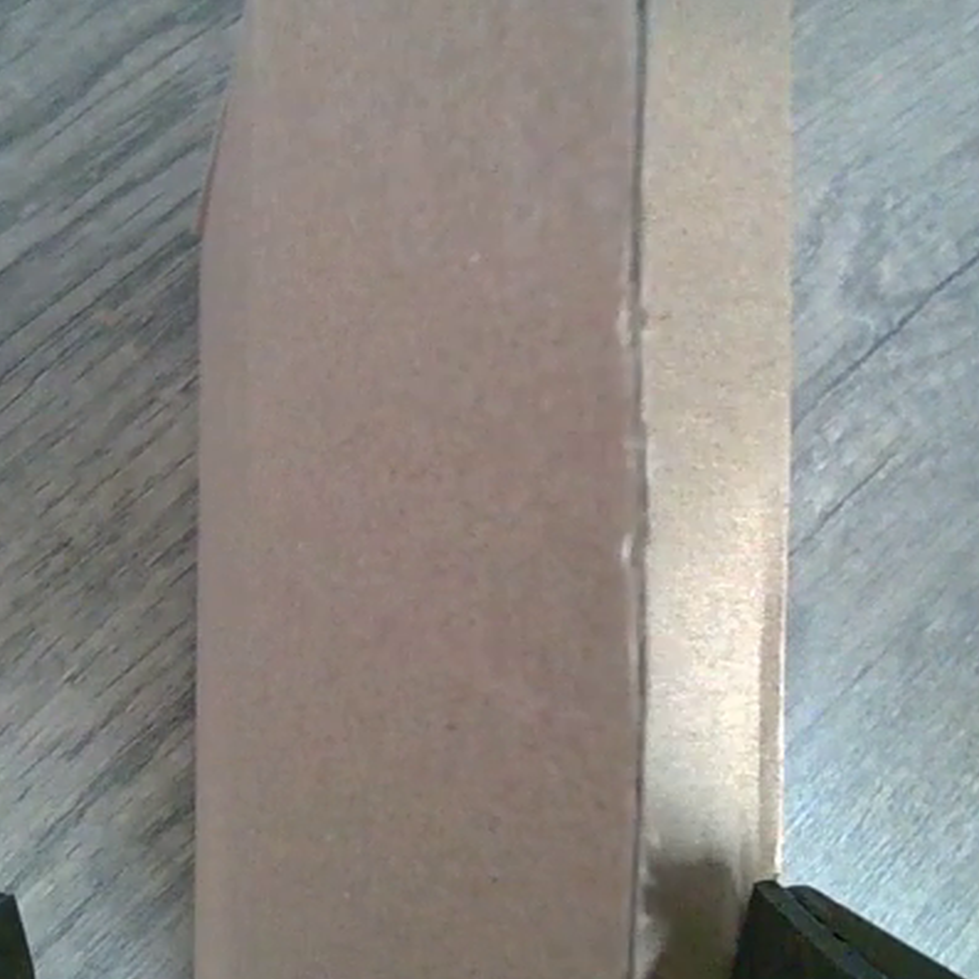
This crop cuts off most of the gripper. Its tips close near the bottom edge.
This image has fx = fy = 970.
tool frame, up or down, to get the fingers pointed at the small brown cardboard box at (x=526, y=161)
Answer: Up
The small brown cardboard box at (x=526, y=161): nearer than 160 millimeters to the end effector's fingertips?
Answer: Yes
